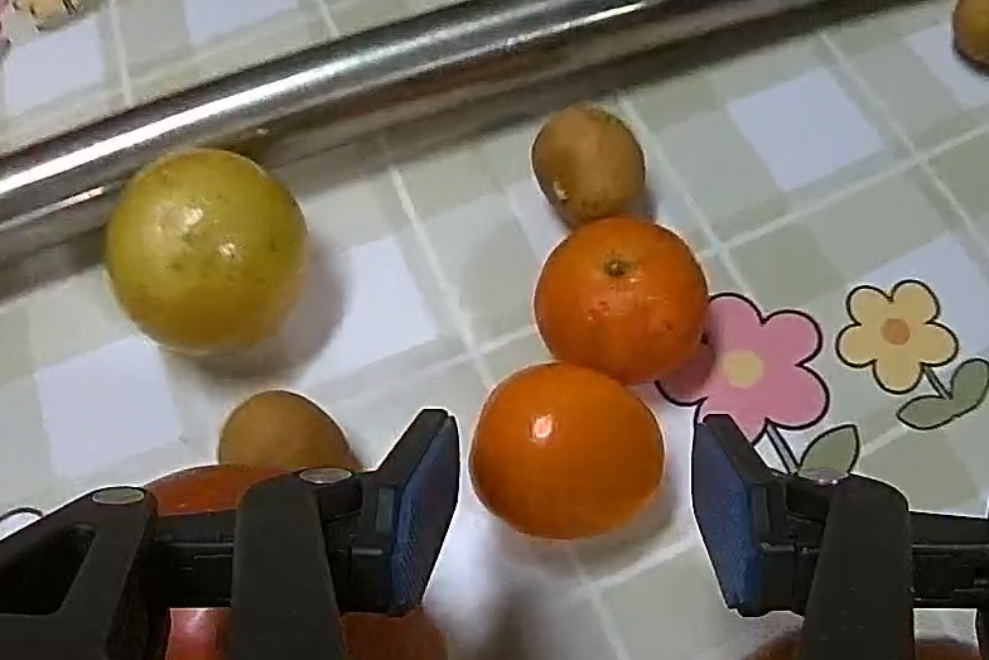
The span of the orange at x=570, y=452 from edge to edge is four centimetres.
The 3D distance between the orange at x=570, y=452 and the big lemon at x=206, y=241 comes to eight centimetres.
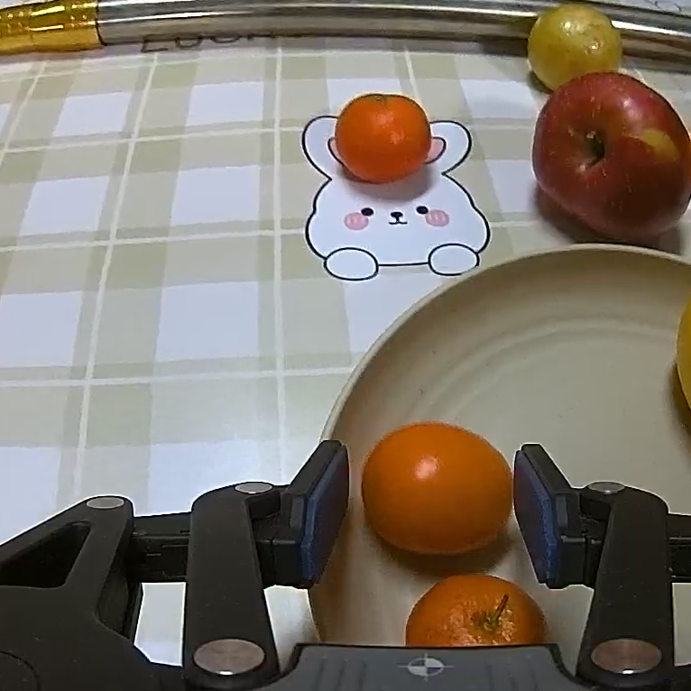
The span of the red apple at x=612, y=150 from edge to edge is six centimetres.
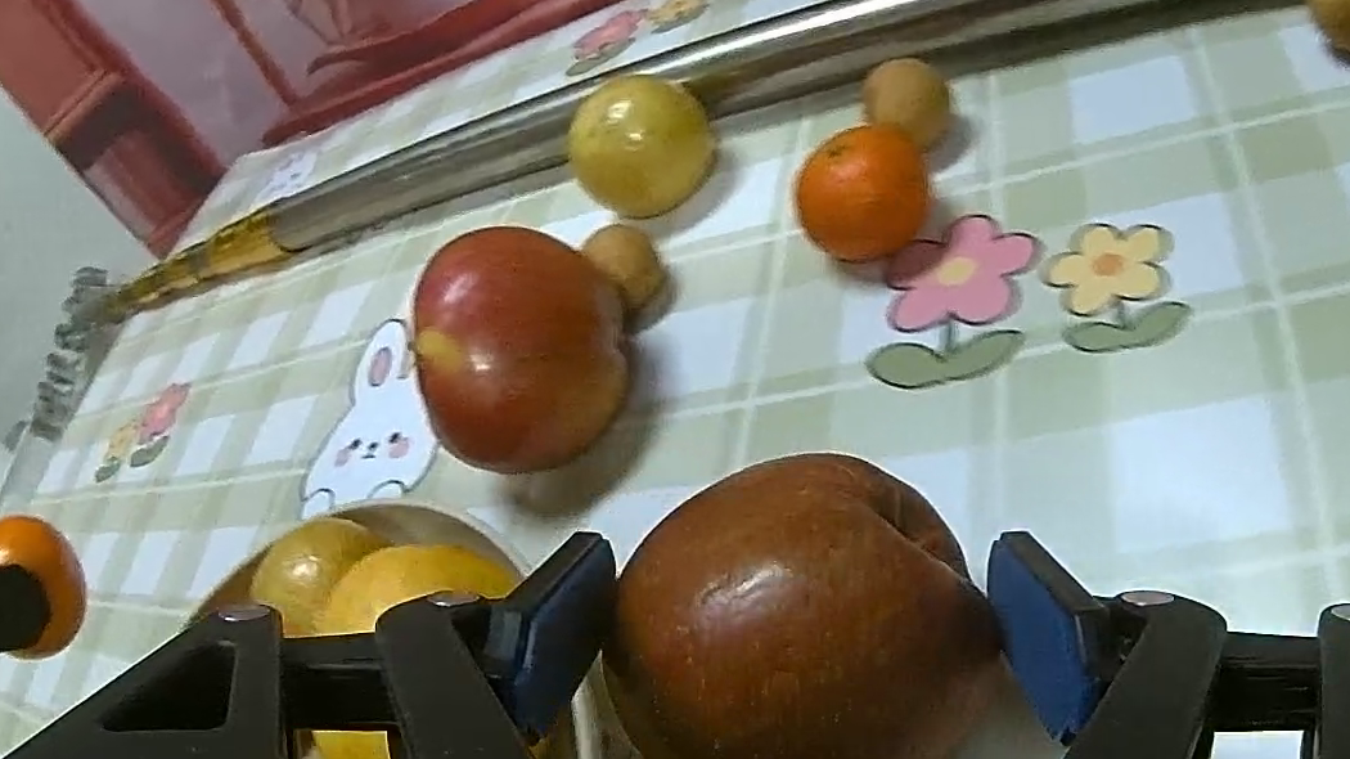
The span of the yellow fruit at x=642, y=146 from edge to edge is five centimetres.
